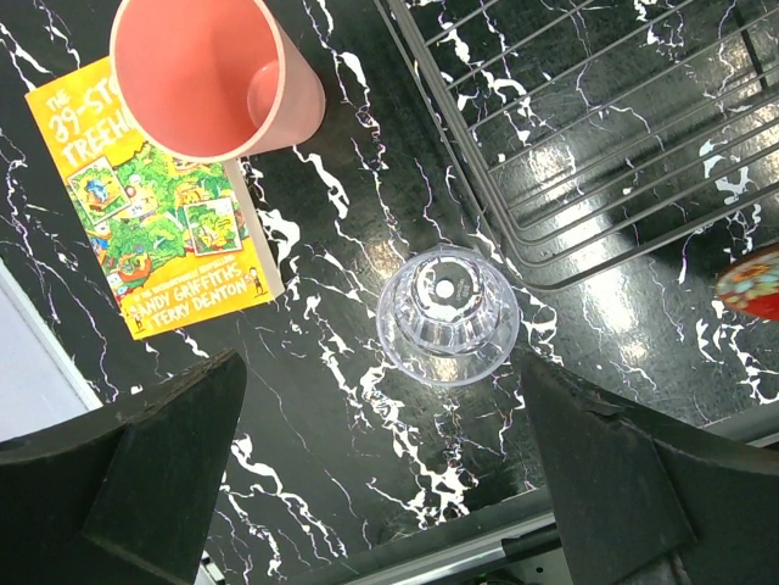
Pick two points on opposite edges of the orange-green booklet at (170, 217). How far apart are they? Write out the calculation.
Actual size ≈ 19.7 cm
Edge pixels: (100, 59), (214, 316)
Size in pixels = √((214 - 100)² + (316 - 59)²) = 281 px
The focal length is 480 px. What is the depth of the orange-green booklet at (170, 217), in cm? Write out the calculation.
Depth = focal length · actual size / size in pixels = 480 · 19.7 / 281 = 33.7 cm
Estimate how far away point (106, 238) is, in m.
0.365
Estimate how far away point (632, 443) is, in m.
0.082
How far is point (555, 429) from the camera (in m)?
0.120
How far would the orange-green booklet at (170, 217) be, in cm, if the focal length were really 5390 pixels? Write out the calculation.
Depth = focal length · actual size / size in pixels = 5390 · 19.7 / 281 = 377.9 cm
